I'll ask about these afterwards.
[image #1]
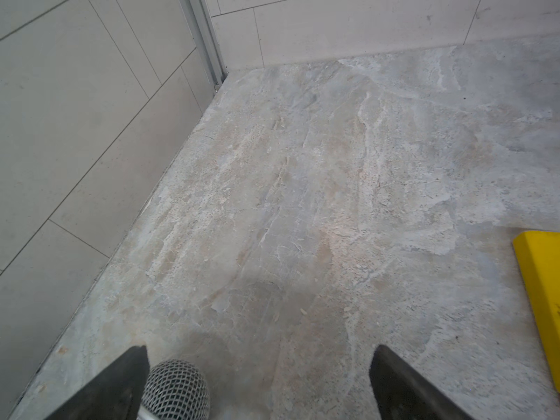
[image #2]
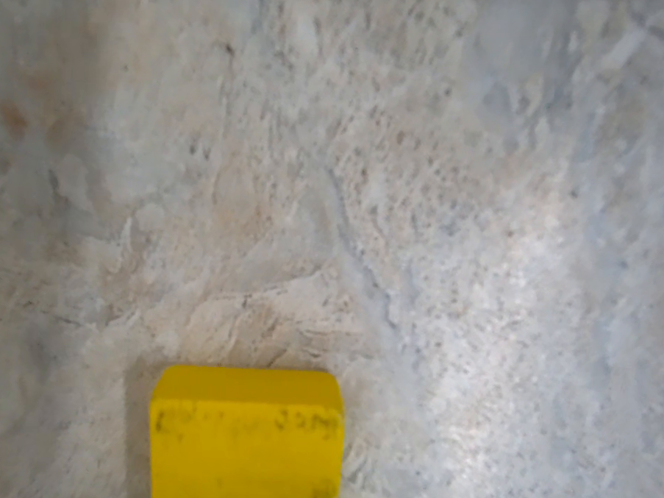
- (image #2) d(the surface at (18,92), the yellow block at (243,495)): 3 inches
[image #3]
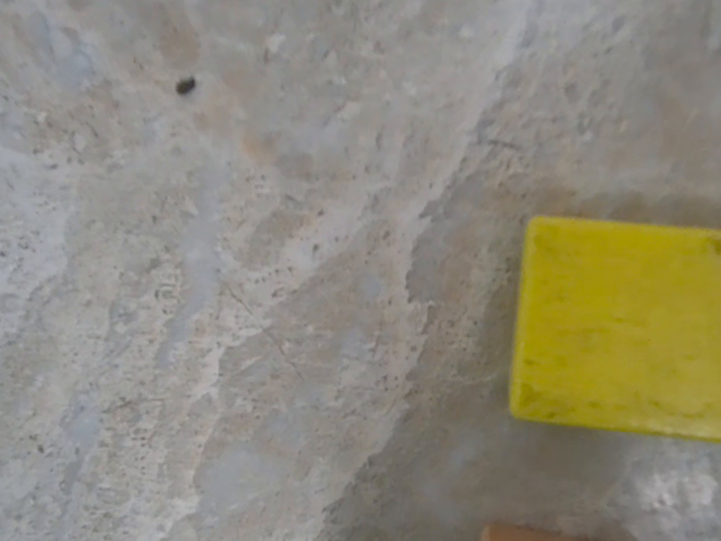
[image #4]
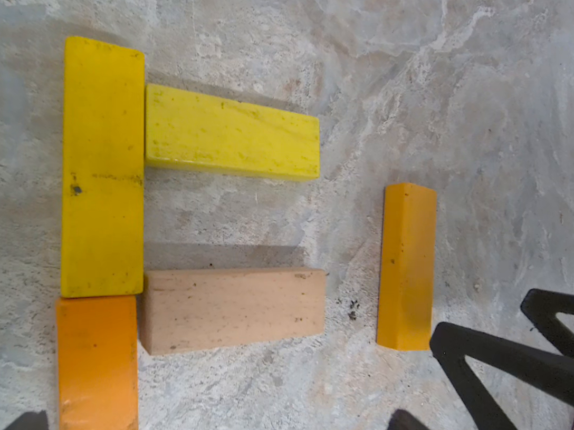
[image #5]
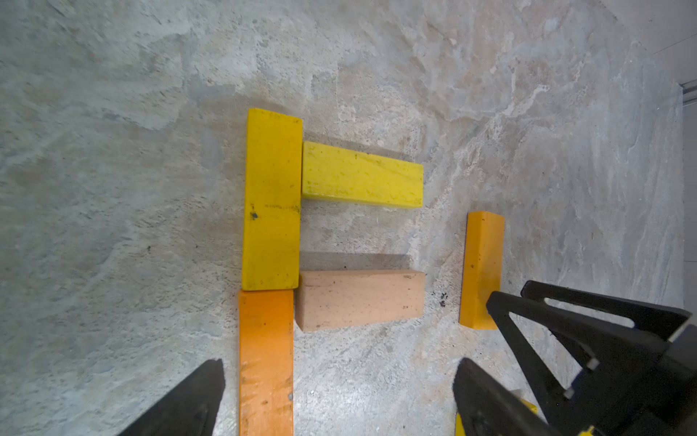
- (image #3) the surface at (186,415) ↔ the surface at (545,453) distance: 3 inches
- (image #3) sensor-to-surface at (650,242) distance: 3 inches
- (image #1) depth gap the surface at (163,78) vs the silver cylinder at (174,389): 8 inches
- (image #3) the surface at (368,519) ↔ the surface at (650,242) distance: 3 inches
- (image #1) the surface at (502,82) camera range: 11 inches
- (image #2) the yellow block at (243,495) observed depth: 3 inches
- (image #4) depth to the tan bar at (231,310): 6 inches
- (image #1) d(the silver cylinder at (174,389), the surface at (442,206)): 9 inches
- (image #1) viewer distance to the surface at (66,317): 9 inches
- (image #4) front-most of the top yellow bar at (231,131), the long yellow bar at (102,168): the long yellow bar
